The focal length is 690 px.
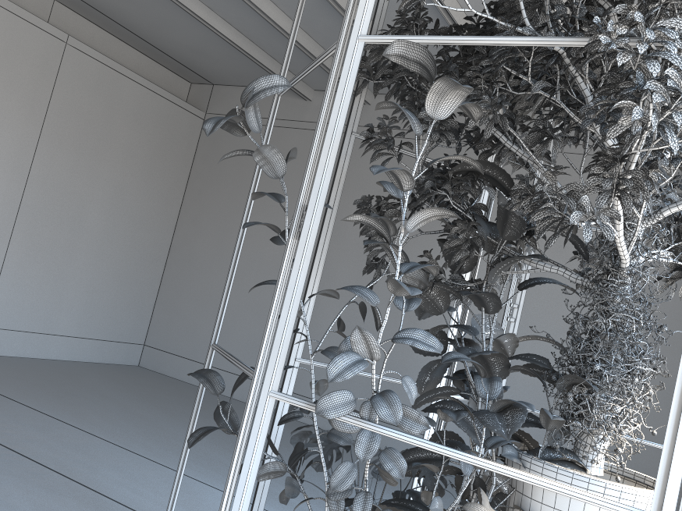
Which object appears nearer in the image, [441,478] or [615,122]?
[615,122]

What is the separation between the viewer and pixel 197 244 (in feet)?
32.9

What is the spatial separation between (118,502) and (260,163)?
282 cm

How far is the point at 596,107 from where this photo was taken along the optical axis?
2.40 metres

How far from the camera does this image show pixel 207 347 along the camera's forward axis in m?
9.58

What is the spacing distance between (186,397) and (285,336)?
675 centimetres

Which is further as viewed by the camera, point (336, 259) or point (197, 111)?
point (197, 111)

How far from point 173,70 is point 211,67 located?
2.97 ft

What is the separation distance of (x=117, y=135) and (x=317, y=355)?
12.8 feet

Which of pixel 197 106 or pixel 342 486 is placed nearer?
pixel 342 486

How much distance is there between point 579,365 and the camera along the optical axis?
8.12ft

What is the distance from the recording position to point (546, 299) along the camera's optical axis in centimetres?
749

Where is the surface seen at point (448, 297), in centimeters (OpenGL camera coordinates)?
(45, -17, -287)

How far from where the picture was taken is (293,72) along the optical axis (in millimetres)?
9054

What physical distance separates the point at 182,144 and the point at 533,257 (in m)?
8.29

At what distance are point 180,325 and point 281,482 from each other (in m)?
4.77

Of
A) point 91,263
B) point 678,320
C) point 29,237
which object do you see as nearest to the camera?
point 678,320

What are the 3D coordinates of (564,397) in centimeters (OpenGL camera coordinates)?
(77, -49, -238)

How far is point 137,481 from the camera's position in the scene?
184 inches

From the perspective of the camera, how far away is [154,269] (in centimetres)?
1007

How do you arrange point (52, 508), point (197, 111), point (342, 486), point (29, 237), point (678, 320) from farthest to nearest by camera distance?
point (197, 111) → point (29, 237) → point (678, 320) → point (52, 508) → point (342, 486)

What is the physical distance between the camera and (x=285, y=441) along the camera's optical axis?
7.23 metres

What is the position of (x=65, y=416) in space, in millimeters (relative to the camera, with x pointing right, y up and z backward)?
(-2369, -1392, -5986)
